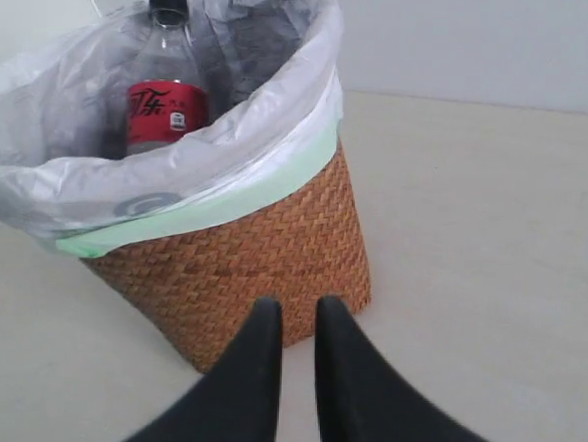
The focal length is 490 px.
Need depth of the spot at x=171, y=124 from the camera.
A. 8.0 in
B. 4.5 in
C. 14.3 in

C

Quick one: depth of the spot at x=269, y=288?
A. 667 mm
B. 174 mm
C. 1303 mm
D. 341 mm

D

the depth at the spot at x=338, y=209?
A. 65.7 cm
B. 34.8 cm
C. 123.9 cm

B

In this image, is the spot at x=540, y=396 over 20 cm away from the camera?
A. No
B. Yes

B

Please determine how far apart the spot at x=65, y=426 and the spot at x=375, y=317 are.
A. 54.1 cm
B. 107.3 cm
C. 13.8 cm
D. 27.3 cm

D

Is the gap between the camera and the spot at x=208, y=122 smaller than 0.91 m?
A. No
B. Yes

B

